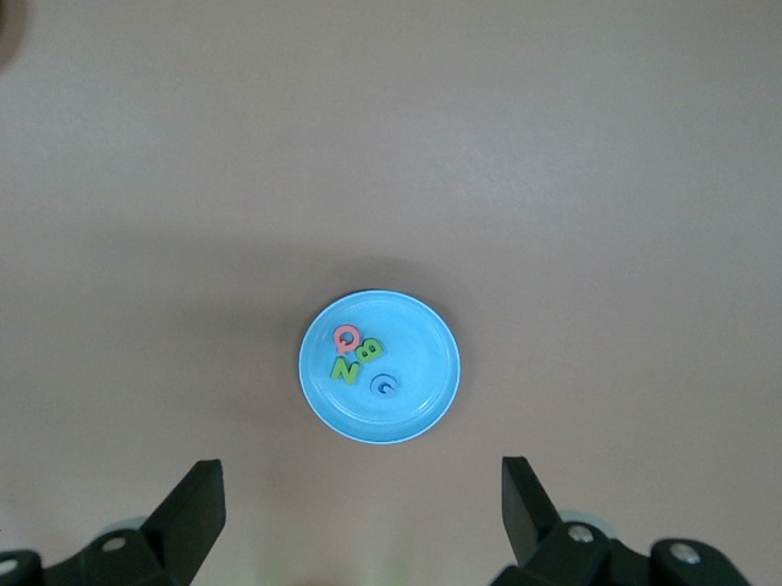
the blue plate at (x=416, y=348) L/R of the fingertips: right
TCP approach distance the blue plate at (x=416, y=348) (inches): 16.7
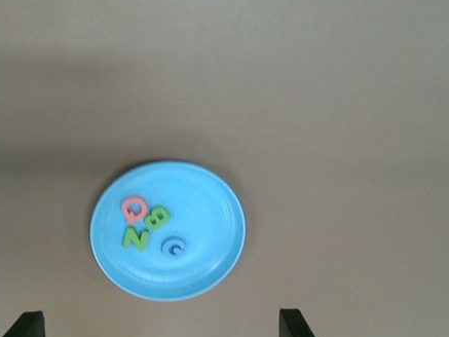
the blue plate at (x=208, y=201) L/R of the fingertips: right
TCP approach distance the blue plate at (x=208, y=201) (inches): 13.9
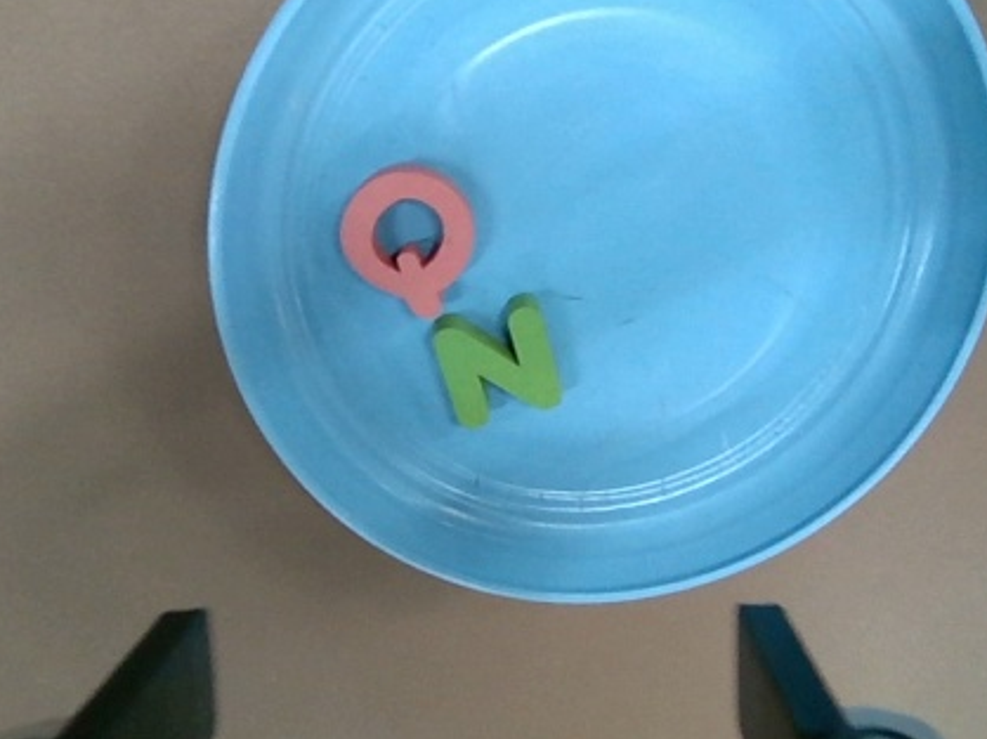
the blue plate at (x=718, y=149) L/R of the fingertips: right
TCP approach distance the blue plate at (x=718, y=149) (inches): 3.1
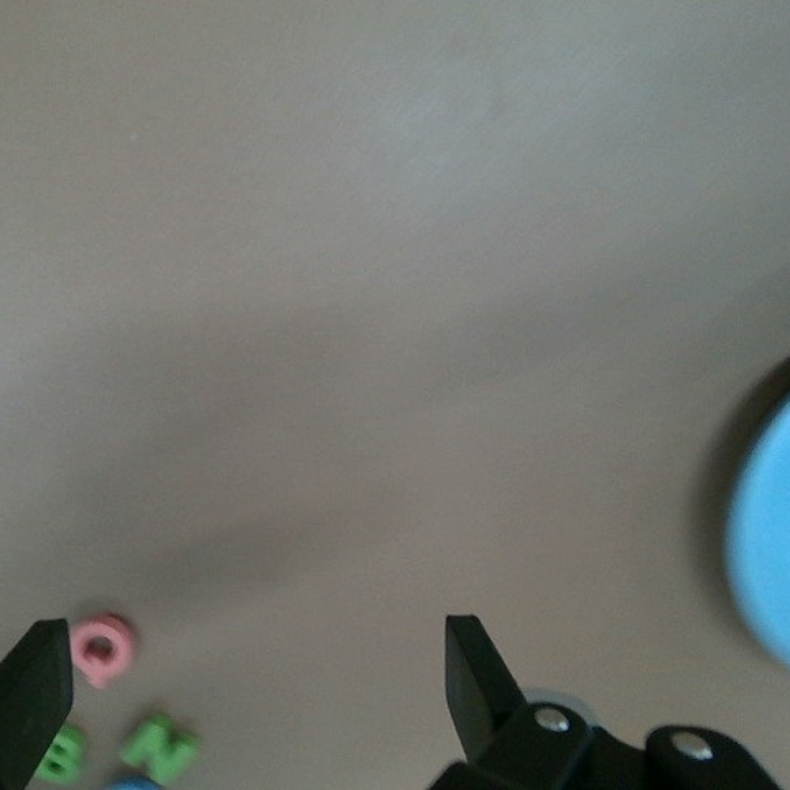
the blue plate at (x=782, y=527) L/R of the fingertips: right
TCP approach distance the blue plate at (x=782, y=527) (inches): 5.6
